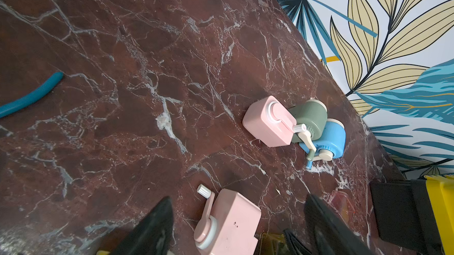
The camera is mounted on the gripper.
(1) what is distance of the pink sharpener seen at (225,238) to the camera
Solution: 21.2 centimetres.
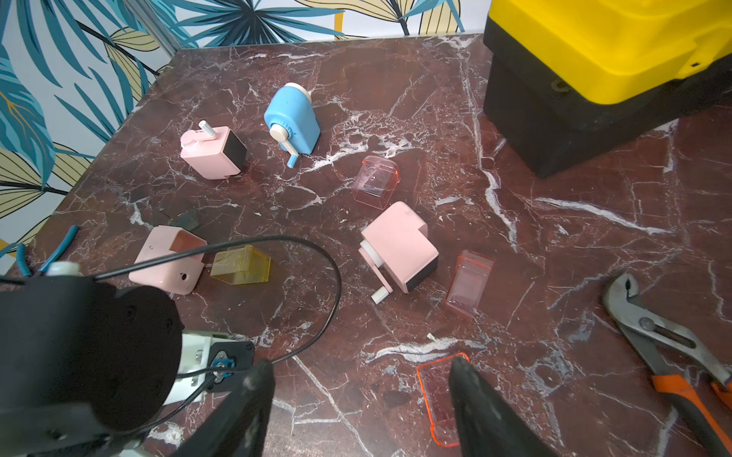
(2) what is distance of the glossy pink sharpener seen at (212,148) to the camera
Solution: 39.8 centimetres.
